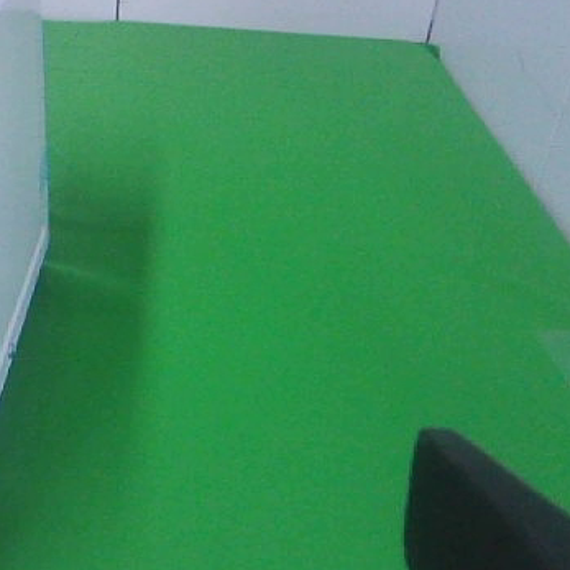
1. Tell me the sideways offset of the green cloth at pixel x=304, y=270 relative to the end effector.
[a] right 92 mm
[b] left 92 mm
[a]
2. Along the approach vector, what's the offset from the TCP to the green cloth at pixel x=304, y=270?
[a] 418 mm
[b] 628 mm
[a]
